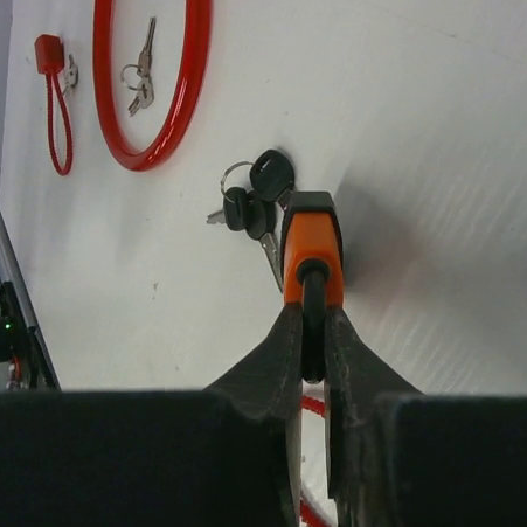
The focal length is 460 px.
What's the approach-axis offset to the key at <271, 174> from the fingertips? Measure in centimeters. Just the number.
8.6
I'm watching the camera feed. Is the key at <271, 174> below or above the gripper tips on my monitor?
above
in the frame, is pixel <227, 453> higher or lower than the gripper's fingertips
lower
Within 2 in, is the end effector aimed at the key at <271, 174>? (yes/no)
yes
